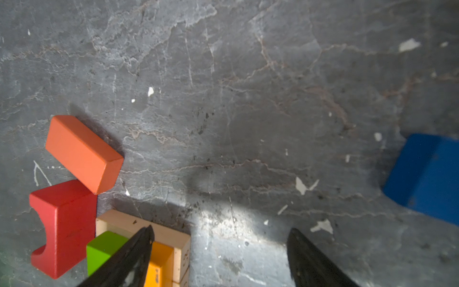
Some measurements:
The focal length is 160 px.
Question: Which half of the photo would a careless crop have to discard to lose the red block at pixel (64, 203), right or left?
Answer: Left

Question: Would shoving the red-orange block at pixel (75, 146) rightward bring it closer to the middle of the picture?
Answer: Yes

Question: From the camera's view, which way should the gripper move to reach the red-orange block at pixel (75, 146): right or left?
Answer: Left

